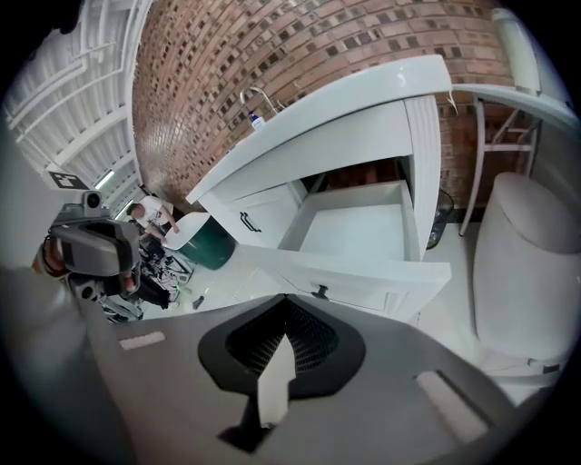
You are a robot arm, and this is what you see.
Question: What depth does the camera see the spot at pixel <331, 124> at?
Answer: 210 millimeters

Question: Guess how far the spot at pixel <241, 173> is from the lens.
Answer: 408 millimeters

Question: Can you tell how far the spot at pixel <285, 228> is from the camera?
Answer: 534 millimeters

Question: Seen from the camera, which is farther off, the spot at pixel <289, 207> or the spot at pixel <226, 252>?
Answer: the spot at pixel <226, 252>

